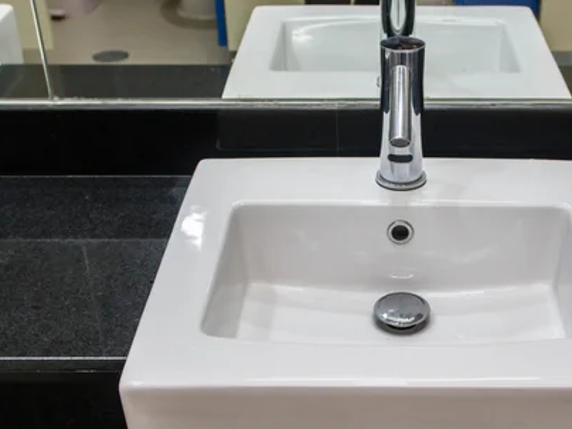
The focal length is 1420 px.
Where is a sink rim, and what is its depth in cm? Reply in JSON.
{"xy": [422, 367], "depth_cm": 136.8}
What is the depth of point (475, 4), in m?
1.77
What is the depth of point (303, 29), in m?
1.78
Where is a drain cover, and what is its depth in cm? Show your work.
Position in the image: (401, 313)
Edges: (373, 312), (428, 313)
Apparent span = sqrt((428 - 373)^2 + (313 - 312)^2) = 55 px
Physical span: about 6.2 cm
Distance from the camera = focal length * physical span / apparent span = 1420 * 6.2 / 55 = 160.1 cm
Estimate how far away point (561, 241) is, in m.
1.63
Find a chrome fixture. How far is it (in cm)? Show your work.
Position in the image: (401, 113)
Edges: (401, 190), (402, 36)
Apparent span = sqrt((402 - 401)^2 + (190 - 36)^2) = 154 px
Physical span: about 17.1 cm
Distance from the camera = focal length * physical span / apparent span = 1420 * 17.1 / 154 = 157.7 cm
